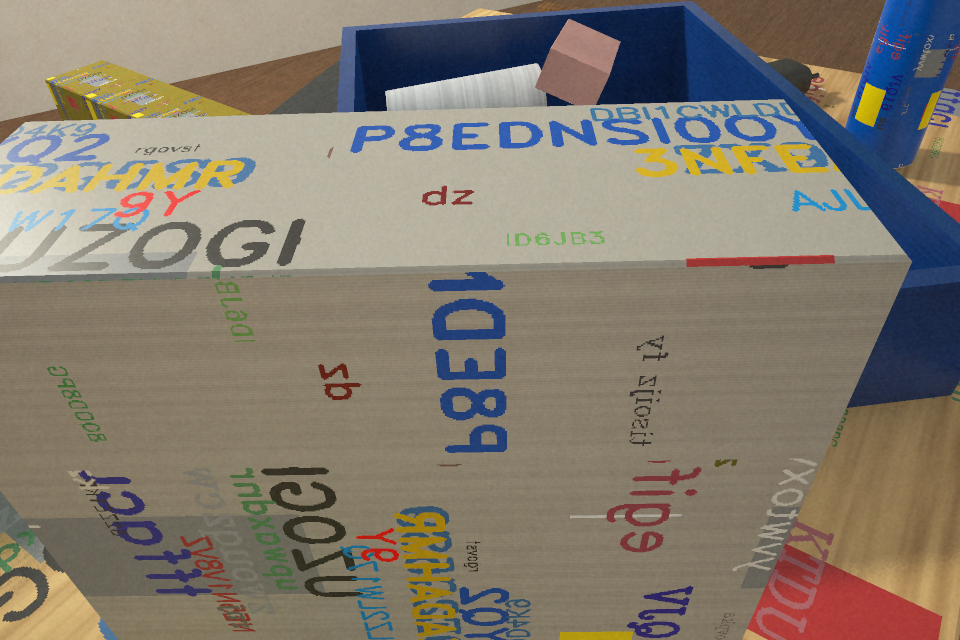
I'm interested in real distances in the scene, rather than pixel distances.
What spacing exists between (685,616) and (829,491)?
16.9 centimetres

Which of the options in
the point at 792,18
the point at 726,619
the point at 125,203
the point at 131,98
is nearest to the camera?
the point at 125,203

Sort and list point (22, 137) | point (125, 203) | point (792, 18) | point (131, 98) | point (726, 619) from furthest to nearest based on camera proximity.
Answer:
point (792, 18), point (131, 98), point (726, 619), point (22, 137), point (125, 203)

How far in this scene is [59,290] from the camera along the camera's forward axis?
11.1 centimetres

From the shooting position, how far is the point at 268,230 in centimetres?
11.7

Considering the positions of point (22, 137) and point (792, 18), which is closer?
point (22, 137)

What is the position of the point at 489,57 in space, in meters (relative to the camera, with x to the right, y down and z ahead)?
(0.008, -0.226, 0.604)

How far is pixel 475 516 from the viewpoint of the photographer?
5.91 inches

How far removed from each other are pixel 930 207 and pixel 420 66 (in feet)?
1.337

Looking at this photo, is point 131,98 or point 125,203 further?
point 131,98

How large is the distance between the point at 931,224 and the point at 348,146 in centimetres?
31.3

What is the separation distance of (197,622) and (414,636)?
0.056 meters

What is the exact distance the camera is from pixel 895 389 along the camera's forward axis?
343mm

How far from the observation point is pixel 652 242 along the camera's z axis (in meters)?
0.111

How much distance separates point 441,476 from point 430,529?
0.063 ft

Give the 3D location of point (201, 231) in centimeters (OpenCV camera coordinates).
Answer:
(-4.7, -1.5, 11.8)

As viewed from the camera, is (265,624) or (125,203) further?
(265,624)

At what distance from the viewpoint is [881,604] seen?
0.893ft

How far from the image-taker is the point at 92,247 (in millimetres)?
115

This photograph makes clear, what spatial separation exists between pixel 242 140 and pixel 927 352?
321mm

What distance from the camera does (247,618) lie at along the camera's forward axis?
7.08 inches

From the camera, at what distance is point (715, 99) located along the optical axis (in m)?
0.555

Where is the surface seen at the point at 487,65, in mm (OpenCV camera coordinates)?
(7, -221, 608)
